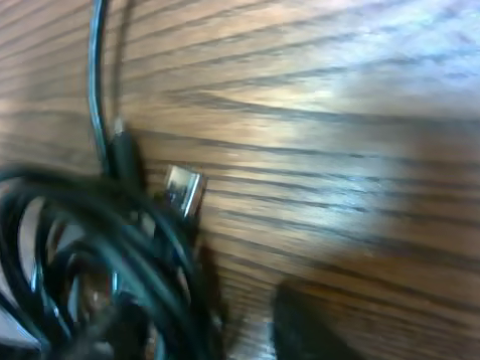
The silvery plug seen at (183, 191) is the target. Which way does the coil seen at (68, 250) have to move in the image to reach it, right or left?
Right
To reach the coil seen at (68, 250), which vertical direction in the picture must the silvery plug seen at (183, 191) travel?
Down
